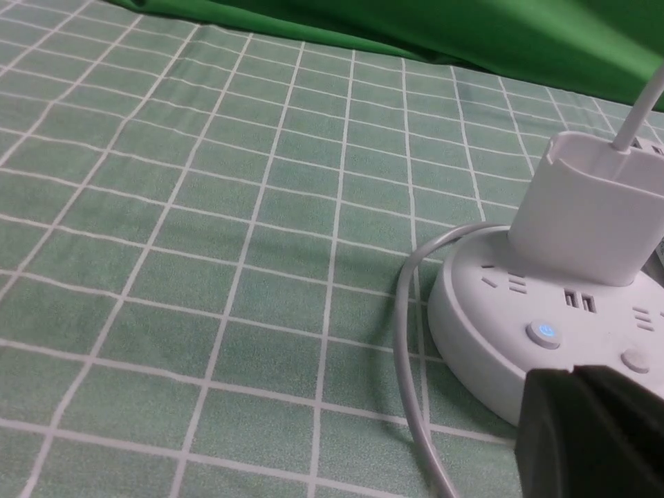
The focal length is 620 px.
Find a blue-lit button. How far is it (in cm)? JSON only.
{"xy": [543, 334], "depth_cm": 28.5}
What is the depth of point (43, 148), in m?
0.385
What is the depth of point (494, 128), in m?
0.523
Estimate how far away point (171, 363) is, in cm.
27.6
